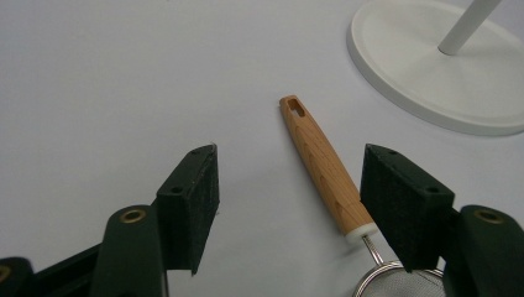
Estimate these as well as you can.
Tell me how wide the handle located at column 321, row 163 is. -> 2.2 cm, roughly.
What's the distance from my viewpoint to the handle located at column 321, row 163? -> Its depth is about 16.9 cm.
